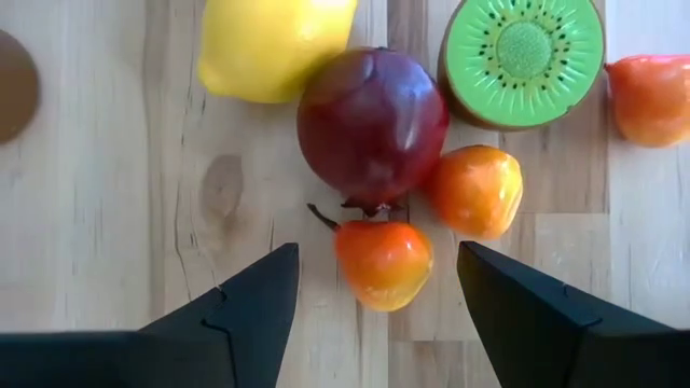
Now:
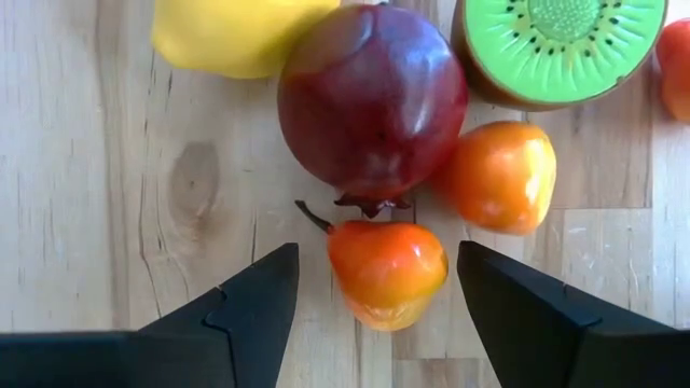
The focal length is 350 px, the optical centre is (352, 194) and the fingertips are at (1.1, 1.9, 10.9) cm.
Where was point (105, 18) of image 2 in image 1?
[151, 51]
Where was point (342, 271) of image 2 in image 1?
[346, 262]
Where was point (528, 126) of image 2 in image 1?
[500, 146]
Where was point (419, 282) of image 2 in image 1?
[411, 271]
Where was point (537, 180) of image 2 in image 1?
[505, 190]
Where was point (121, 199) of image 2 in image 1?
[160, 201]
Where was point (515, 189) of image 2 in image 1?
[487, 197]
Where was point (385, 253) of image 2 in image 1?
[383, 247]
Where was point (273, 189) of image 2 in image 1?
[288, 194]
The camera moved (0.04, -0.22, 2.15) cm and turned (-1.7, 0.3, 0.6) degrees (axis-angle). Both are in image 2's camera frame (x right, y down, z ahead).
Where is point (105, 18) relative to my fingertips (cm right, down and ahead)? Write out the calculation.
Same point in image 1: (151, 51)
Lens distortion: small
With the camera's turn undone = (151, 51) rotated by (1.7, -0.3, -0.6) degrees = (144, 40)
Shift in x = 144 - 105 = 39 px
Pixels from centre = 144 - 352 = -208 px
Depth = (focal length * move right - pixels from centre * move ahead) / shift = (350 * 0.04 - (-208) * 2.15) / 39 = (14 - (-447.2)) / 39 = 461.2 / 39 = 11.8 cm
Right of the camera ≈ -8.5 cm
Down from the camera ≈ -6.0 cm
Offset = (right, down, depth) - fingertips = (-8.5, -6.0, 11.8) - (1.1, 1.9, 10.9) = (-9.6, -7.9, 0.9) cm
Between the fingers? no
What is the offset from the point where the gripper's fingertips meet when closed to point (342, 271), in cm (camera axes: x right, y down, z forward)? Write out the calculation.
Same point in image 1: (346, 262)
Lens distortion: small
With the camera's turn undone = (346, 262) rotated by (1.7, -0.3, -0.6) degrees = (345, 251)
Shift in y = 251 - 271 = -20 px
Pixels from centre = 251 - 194 = 57 px
Depth = (focal length * move down - pixels from centre * move ahead) / shift = (350 * (-0.22) - 57 * 2.15) / (-20) = (-77 - 122.55) / (-20) = -199.55 / (-20) = 10.0 cm
Right of the camera = (x - centre x) * depth / focal length = (342 - 352) * 10.0 / 350 = -0.3 cm
Down from the camera = (y - centre y) * depth / focal length = (271 - 194) * 10.0 / 350 = 2.2 cm
Offset = (right, down, depth) - fingertips = (-0.3, 2.2, 10.0) - (1.1, 1.9, 10.9) = (-1.4, 0.3, -0.9) cm
Between the fingers? yes
